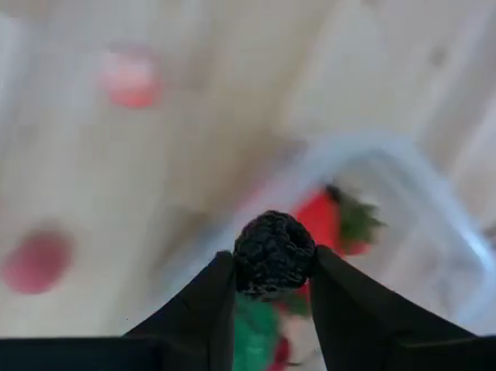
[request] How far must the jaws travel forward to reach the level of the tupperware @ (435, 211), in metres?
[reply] The axial distance from the jaws to the tupperware @ (435, 211) is 0.139 m.
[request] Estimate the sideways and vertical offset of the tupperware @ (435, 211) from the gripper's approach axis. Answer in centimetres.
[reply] Aligning the claw with the tupperware @ (435, 211) in the end effector's frame takes 12.8 cm right and 3.6 cm down.
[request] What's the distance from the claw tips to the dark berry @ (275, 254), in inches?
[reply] The dark berry @ (275, 254) sits 0.4 in from the gripper's fingertips.
